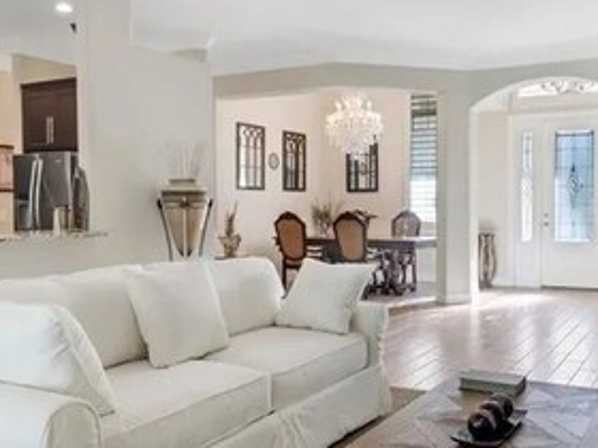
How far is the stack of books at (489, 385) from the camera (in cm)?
247.5
